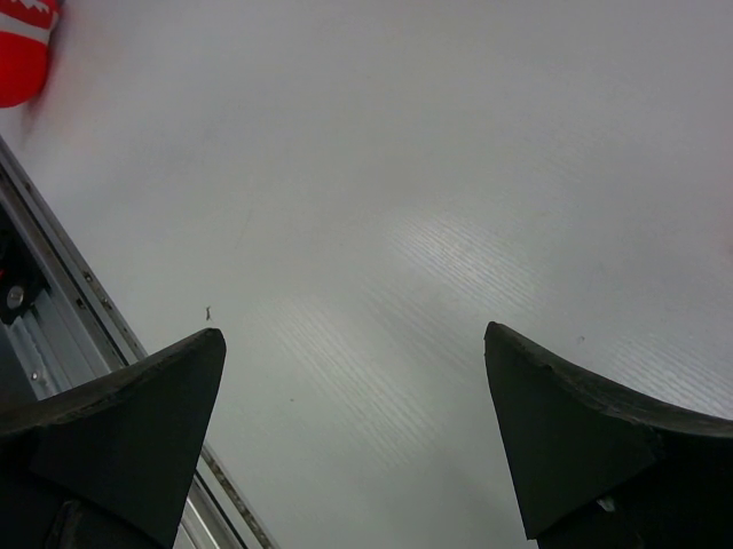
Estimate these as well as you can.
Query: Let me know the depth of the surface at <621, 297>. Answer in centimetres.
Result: 26
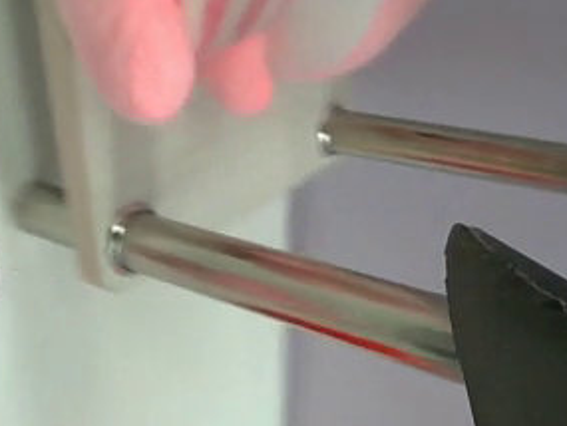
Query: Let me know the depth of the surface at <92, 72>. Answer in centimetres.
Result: 26
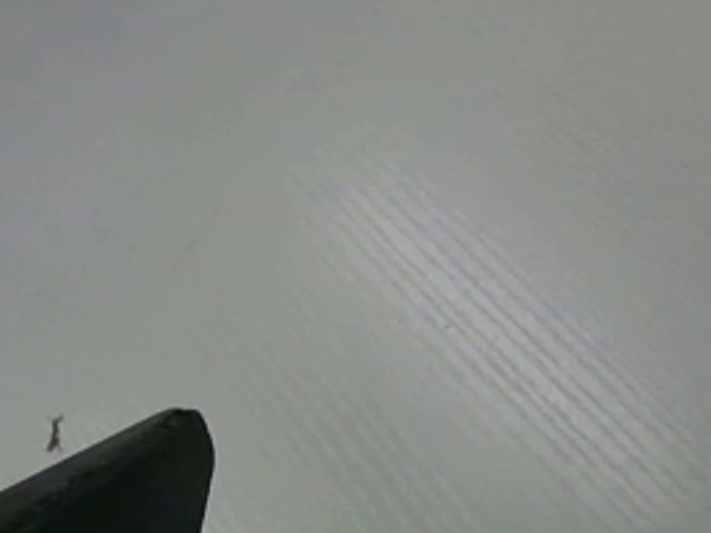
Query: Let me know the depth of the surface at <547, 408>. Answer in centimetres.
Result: 31
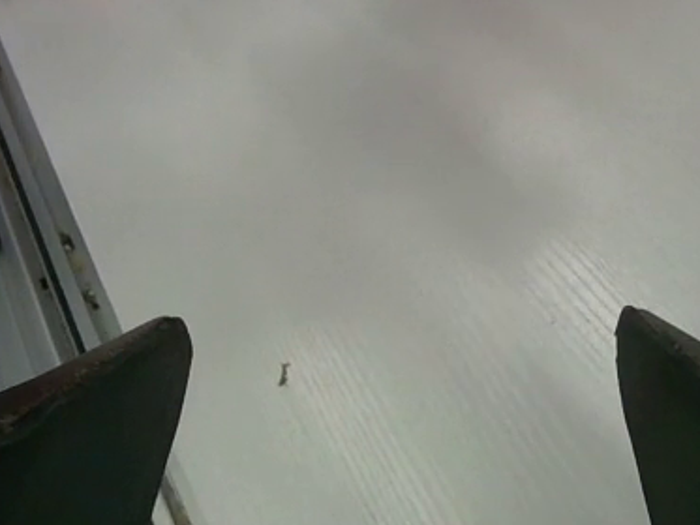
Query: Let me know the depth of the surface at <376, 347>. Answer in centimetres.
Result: 36
